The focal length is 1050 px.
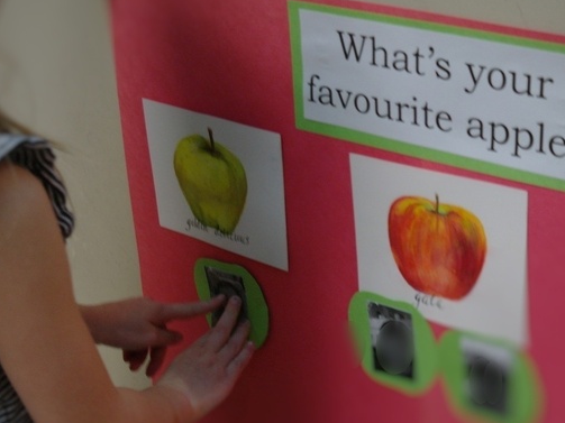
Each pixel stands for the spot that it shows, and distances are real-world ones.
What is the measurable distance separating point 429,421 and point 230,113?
26 cm

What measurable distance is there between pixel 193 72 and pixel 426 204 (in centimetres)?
19

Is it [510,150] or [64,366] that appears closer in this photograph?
[510,150]

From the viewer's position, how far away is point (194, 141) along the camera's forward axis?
76cm

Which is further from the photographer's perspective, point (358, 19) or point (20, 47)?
point (20, 47)

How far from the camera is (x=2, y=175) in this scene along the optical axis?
2.27 feet

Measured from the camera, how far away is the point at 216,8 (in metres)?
0.70

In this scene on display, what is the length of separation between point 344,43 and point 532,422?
27 centimetres

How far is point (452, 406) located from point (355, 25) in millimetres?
269

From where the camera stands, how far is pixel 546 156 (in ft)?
1.94

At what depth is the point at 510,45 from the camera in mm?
583

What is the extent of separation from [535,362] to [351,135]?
0.19 metres

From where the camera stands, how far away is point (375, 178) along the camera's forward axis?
2.22ft

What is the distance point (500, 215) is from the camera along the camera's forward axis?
2.06ft

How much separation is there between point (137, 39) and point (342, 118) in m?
0.17

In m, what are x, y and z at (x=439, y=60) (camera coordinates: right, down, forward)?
(0.09, -0.09, 0.62)

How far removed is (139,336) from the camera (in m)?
0.87

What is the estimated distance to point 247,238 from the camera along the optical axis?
2.53 feet

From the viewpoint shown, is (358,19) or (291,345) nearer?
(358,19)

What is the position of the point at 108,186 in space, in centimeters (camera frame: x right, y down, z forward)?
(-13, -2, 80)

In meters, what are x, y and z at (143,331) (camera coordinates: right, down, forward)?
(-0.11, 0.10, 0.87)
